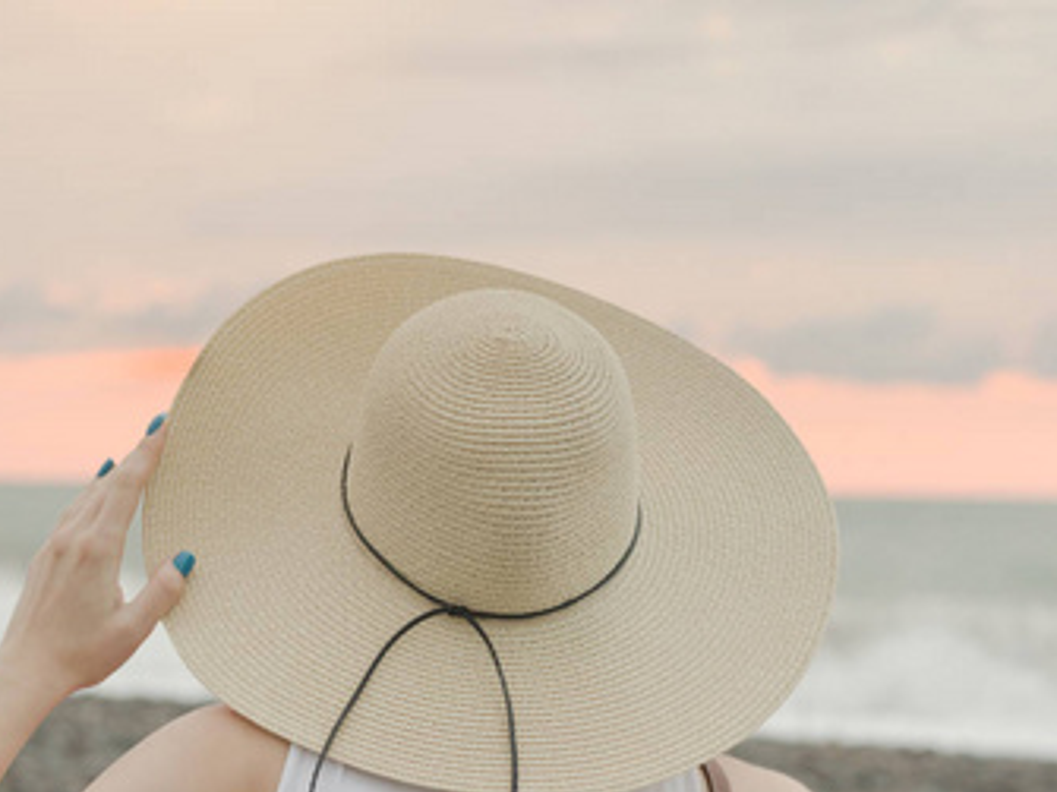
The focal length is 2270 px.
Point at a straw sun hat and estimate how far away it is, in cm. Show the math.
Pixel: (484, 528)
Endpoints: (168, 452), (825, 616)
Span in pixels = sqrt((825 - 168)**2 + (616 - 452)**2) = 677 px
True span ~ 43.5 cm
Depth = focal length * true span / span in pixels = 2270 * 43.5 / 677 = 145.9 cm
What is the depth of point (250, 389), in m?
1.580
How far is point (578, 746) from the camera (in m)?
1.421
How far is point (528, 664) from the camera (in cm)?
143.5
